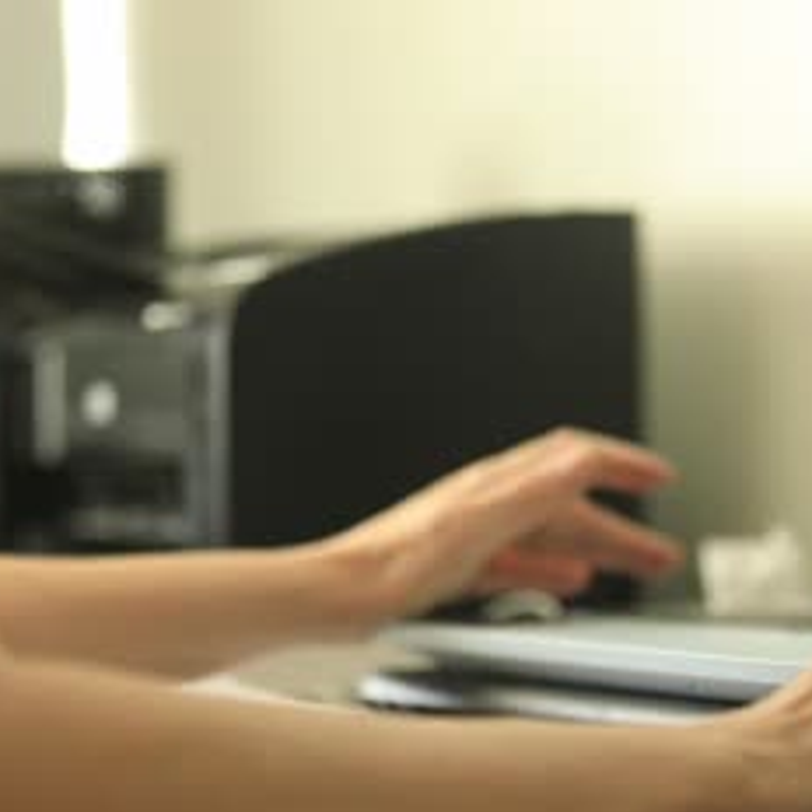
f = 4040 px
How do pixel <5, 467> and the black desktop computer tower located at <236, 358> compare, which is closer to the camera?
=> the black desktop computer tower located at <236, 358>
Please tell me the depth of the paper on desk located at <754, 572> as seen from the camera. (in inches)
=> about 82.0 in
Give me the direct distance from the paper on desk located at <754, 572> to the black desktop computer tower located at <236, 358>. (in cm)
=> about 30.6 cm
